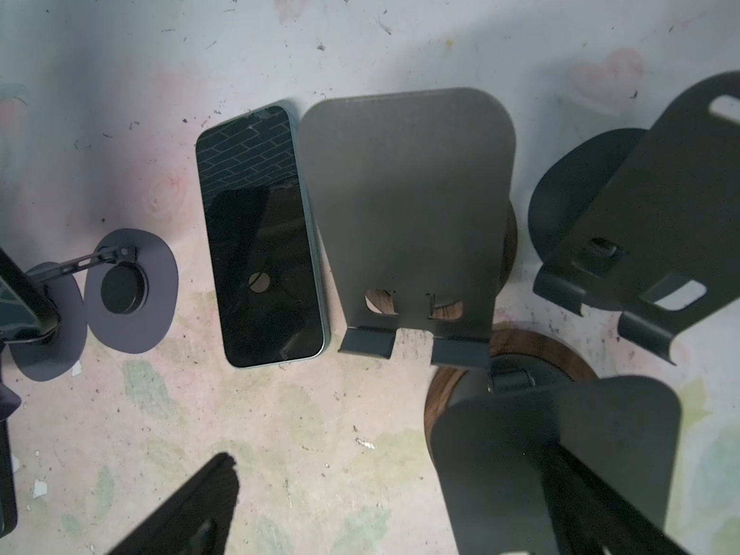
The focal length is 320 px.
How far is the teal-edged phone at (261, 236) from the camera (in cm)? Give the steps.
Actual size ≈ 14.8 cm
Opposite edges: (243, 114), (280, 362)
Size in pixels = √((280 - 243)² + (362 - 114)²) = 251 px
Depth = focal length · actual size / size in pixels = 320 · 14.8 / 251 = 18.9 cm
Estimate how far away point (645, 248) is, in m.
0.12
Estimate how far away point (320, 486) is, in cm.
19.8
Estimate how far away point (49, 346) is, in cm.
25.0
